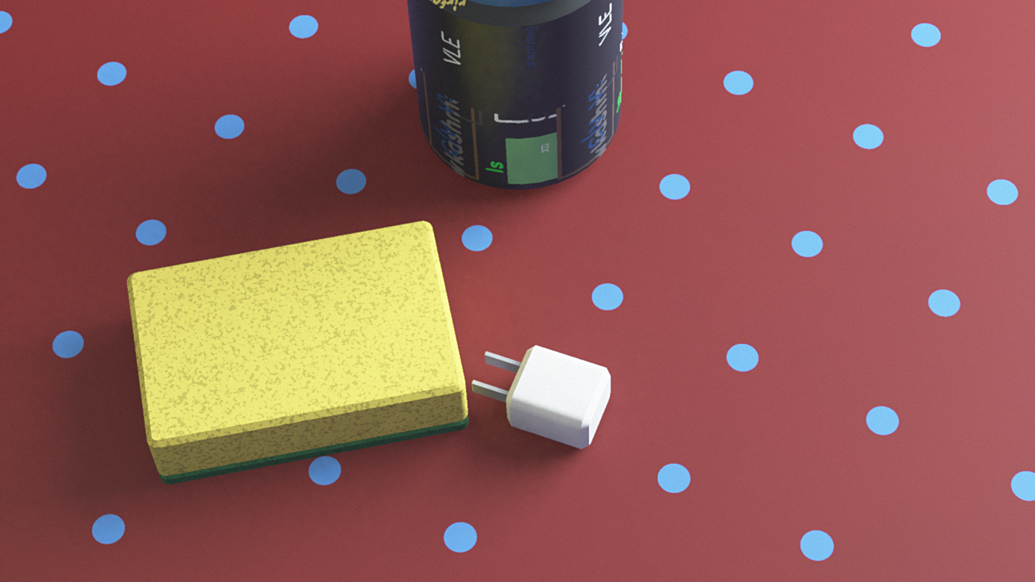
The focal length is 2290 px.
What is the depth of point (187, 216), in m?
0.88
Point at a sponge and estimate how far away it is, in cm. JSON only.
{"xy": [296, 352], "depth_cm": 81.4}
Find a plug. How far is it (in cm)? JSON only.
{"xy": [552, 395], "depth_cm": 81.4}
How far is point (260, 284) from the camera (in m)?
0.83
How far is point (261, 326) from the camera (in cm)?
82.0
